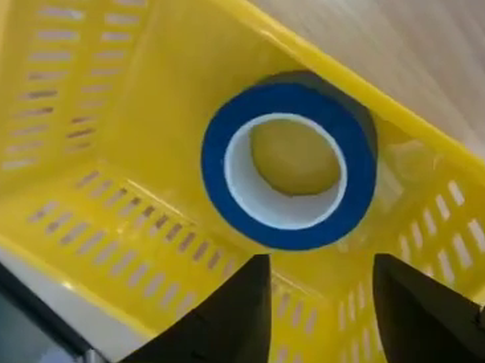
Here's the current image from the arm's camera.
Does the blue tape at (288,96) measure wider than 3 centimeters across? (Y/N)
Y
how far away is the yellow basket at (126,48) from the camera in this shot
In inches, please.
about 6 inches
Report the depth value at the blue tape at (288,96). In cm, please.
about 14 centimeters
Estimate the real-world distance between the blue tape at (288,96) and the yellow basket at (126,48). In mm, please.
about 68 millimeters
